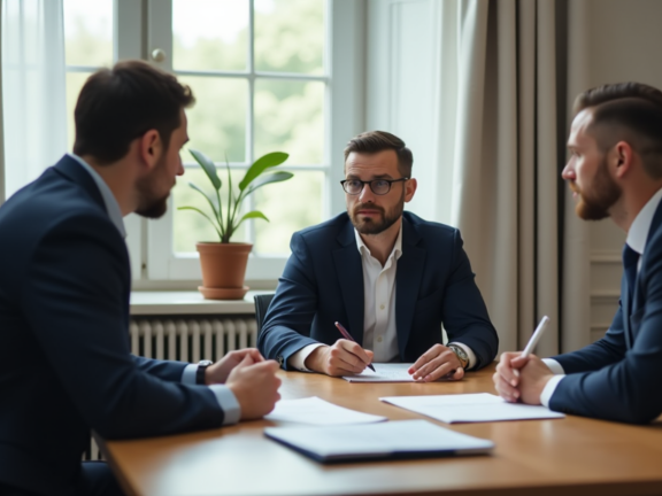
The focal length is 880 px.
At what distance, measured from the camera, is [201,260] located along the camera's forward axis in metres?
3.47

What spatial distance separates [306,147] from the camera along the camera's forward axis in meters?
3.88

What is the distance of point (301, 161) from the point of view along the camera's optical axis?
12.7 ft

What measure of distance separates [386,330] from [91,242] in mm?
1369

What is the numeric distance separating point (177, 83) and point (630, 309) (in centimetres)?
108

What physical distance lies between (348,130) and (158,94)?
7.18ft

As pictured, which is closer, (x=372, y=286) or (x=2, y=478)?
(x=2, y=478)

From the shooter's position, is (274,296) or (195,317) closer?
(274,296)

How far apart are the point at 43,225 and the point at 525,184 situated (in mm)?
2227

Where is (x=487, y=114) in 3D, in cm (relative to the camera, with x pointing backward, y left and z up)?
(-340, -61, 52)

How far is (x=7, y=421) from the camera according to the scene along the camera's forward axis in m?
1.50

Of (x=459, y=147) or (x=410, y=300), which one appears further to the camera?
(x=459, y=147)

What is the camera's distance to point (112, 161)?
5.66 ft

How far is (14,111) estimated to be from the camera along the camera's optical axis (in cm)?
318

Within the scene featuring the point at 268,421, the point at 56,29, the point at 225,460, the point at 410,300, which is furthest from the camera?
the point at 56,29

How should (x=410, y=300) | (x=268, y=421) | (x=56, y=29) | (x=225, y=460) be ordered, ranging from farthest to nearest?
(x=56, y=29), (x=410, y=300), (x=268, y=421), (x=225, y=460)

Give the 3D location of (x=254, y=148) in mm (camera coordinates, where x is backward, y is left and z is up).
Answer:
(-3794, 327, 426)

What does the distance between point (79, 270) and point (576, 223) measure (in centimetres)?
232

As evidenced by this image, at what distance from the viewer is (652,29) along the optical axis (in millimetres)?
3533

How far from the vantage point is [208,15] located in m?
3.71

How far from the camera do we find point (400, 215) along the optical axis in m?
2.81

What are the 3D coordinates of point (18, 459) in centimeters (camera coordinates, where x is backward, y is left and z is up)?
(-147, 51, -35)

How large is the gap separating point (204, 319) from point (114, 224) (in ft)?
6.13
